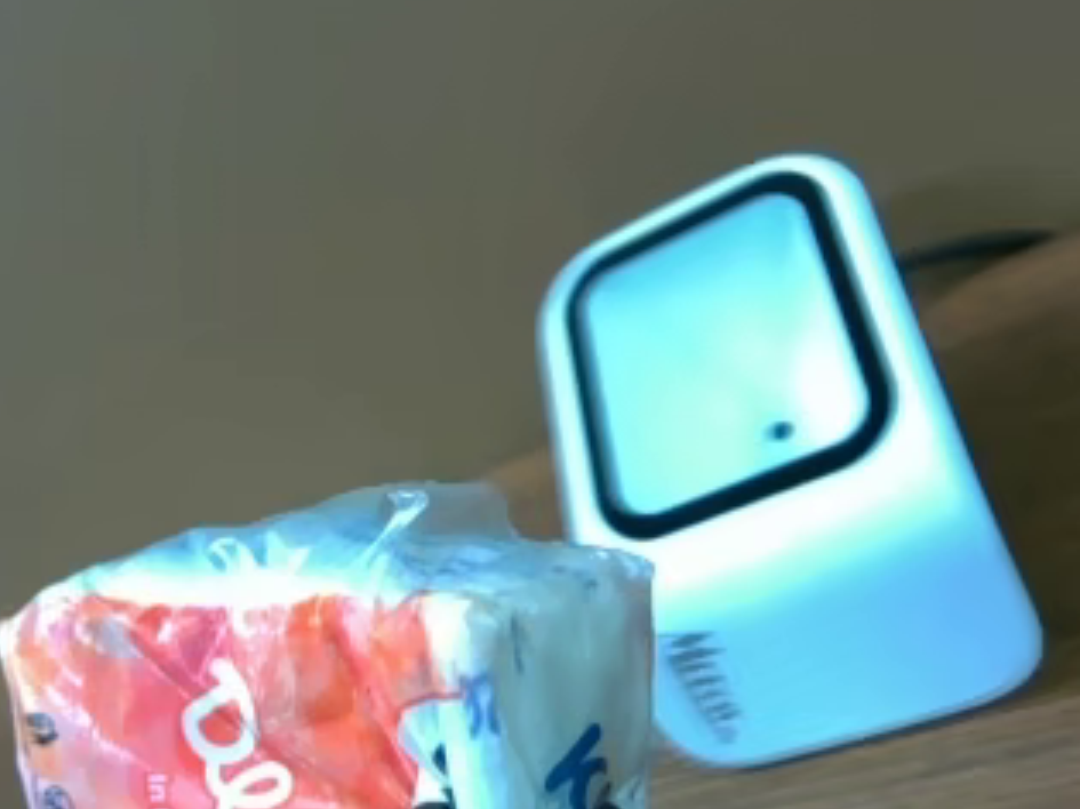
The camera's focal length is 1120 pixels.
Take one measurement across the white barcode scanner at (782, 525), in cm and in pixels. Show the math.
Physical size ≈ 14.8 cm
Edges: (657, 210), (867, 736)
Size in pixels = √((867 - 657)² + (736 - 210)²) = 566 px
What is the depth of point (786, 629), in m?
0.246
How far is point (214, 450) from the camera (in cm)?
44.8
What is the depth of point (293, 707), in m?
0.107
